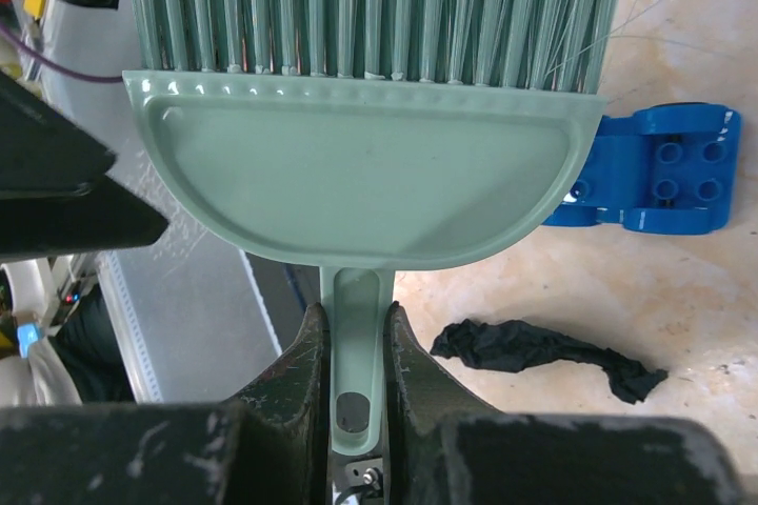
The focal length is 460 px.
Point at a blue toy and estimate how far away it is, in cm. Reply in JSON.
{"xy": [655, 183], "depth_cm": 20.8}
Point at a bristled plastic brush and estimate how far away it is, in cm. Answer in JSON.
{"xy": [370, 128], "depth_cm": 11.7}
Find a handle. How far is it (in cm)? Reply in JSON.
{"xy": [357, 288], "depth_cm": 14.1}
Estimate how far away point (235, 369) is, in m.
0.53
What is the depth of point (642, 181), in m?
0.21
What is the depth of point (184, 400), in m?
0.64
